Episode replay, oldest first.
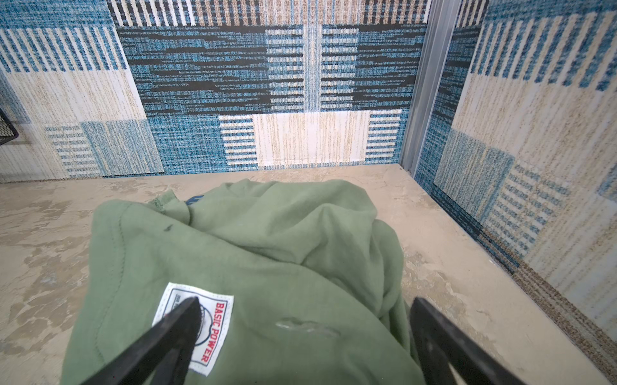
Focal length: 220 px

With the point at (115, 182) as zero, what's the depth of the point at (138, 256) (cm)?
Close to -26.5 centimetres.
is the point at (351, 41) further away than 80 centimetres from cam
No.
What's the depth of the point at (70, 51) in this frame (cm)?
It's roughly 37.8 centimetres from the lens.
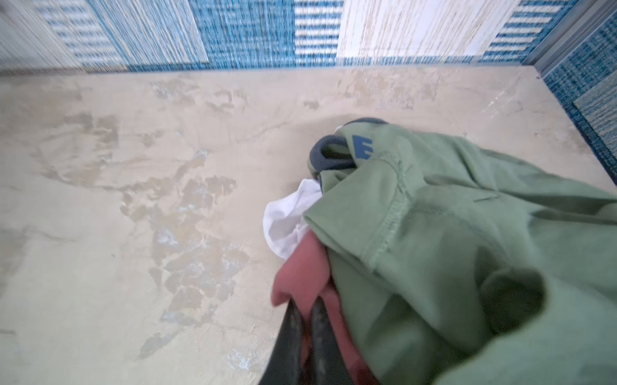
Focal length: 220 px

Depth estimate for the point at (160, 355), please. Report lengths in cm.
It's 18.9 centimetres away.
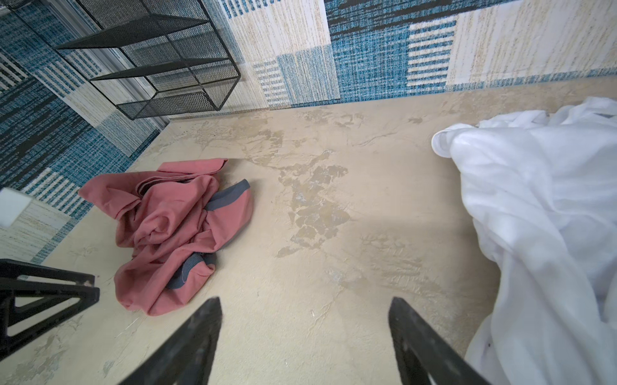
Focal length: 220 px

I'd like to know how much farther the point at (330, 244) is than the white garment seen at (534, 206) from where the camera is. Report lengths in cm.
Just about 12.3 centimetres.
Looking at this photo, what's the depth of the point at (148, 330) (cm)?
Somewhere near 30.6 centimetres.
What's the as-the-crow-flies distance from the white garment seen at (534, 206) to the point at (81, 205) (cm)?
That's roughly 90.7 centimetres.
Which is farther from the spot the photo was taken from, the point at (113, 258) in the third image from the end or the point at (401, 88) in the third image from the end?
The point at (401, 88) in the third image from the end, I'd say.
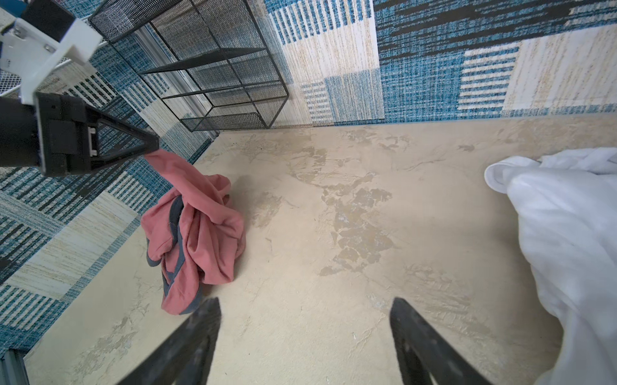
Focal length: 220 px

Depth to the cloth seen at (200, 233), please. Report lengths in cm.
The depth is 34.7 centimetres.
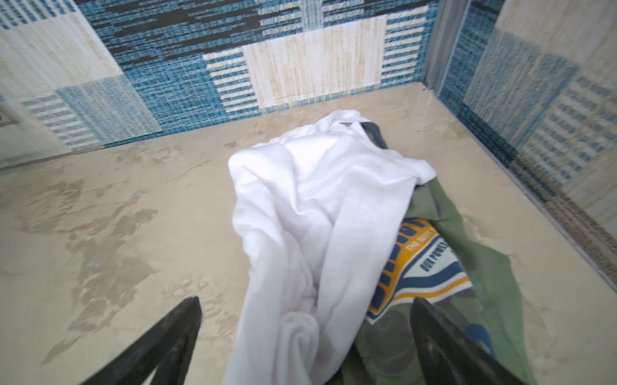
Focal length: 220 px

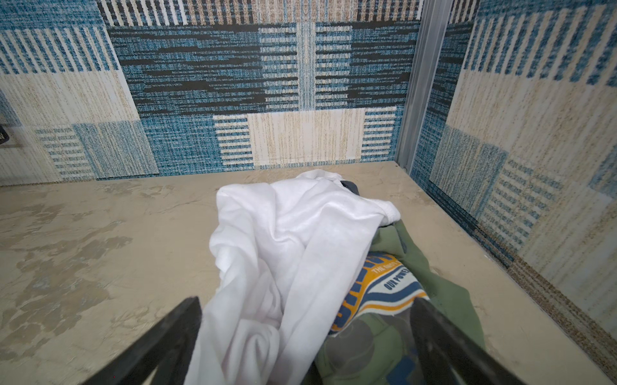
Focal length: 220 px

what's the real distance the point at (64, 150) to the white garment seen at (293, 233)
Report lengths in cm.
~54.5 centimetres
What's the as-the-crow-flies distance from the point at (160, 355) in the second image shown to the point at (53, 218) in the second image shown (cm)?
~18.8 centimetres
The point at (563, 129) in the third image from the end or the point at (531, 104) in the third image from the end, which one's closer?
The point at (563, 129) in the third image from the end is in front.
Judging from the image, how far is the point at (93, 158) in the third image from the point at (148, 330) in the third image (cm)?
55.9 centimetres or so.
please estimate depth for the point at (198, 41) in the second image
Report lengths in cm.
32.9 centimetres.
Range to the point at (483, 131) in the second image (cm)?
Estimated at 29.9 centimetres.
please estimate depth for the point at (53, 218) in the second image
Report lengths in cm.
Looks like 23.6 centimetres.
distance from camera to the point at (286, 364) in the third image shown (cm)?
I'd say 23.2 centimetres.
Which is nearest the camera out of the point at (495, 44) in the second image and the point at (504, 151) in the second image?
The closer one is the point at (504, 151) in the second image.
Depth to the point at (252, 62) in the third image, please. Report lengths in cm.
Depth: 51.3 centimetres.
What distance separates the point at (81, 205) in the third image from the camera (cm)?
59.8 centimetres or so.
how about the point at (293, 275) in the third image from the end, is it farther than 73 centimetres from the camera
No.
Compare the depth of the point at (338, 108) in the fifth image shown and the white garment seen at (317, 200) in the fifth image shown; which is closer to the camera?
I'd say the white garment seen at (317, 200) in the fifth image shown.
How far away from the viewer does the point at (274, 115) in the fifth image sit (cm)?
It's about 41.8 centimetres away.
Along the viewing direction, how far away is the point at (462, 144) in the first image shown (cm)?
Maybe 37.7 centimetres.
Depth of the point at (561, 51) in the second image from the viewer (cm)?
I'd estimate 35.3 centimetres.
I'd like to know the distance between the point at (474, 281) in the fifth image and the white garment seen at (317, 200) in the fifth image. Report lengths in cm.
That's roughly 13.0 centimetres.
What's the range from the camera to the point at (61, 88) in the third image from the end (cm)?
51.1 centimetres.
